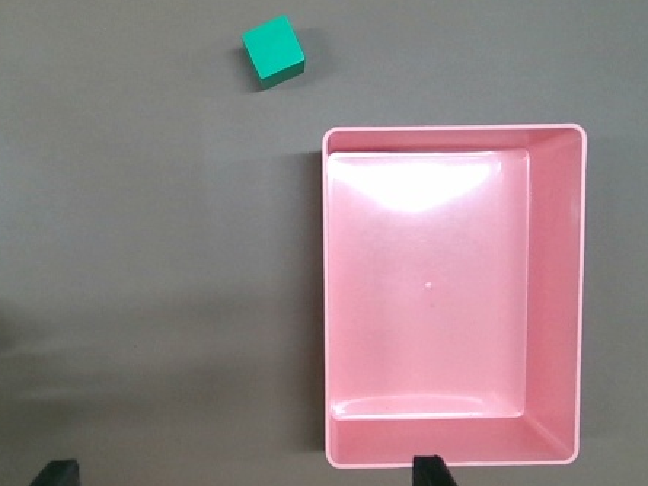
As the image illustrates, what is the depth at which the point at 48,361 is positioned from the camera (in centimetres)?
60.8

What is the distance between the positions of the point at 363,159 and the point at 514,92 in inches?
6.94

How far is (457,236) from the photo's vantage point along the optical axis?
624 millimetres

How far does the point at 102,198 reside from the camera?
0.602 metres

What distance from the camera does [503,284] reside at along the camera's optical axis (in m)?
0.630

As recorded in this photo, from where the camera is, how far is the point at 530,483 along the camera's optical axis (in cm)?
64.7

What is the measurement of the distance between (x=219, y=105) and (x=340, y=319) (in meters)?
0.267

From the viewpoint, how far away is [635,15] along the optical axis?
0.622 metres

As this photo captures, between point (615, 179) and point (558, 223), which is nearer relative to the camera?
point (558, 223)

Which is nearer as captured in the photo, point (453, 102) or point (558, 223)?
point (558, 223)

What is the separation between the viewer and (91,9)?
1.936 ft

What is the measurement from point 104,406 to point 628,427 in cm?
59.2

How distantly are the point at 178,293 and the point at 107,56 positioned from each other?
0.876 feet

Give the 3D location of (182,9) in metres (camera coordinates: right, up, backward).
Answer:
(-0.151, 0.249, -0.596)

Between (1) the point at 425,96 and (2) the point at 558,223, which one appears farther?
(1) the point at 425,96

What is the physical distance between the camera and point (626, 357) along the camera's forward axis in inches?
25.35

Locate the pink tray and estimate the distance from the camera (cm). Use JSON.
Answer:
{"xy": [455, 137], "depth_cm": 55.8}

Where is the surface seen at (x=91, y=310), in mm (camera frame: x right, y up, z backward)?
(-260, -75, -608)
